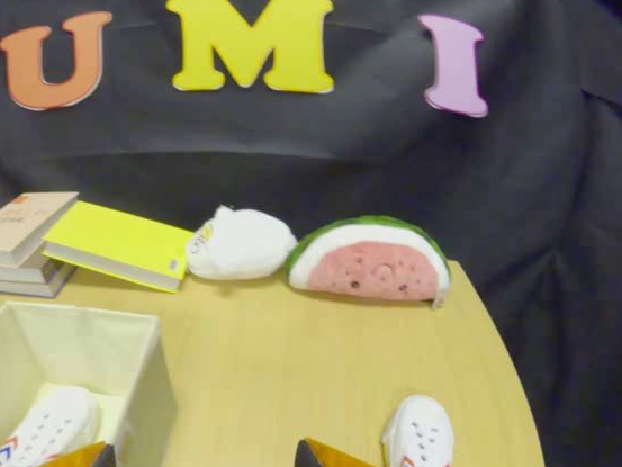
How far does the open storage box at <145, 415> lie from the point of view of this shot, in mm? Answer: Approx. 254mm
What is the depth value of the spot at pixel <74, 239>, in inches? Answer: Approx. 21.1in
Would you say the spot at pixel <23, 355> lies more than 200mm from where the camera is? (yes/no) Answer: Yes
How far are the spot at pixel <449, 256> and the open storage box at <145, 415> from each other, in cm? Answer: Approx. 93.4cm
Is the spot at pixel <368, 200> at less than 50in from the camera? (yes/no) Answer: Yes
